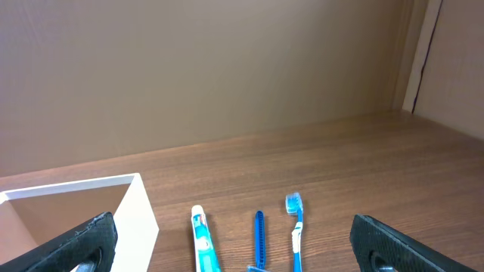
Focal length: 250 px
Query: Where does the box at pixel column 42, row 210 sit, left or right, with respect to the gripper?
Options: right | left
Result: left
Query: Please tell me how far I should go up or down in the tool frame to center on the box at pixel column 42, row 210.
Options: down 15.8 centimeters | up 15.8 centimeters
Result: down 15.8 centimeters
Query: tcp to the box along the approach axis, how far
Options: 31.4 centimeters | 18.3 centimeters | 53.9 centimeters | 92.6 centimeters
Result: 18.3 centimeters
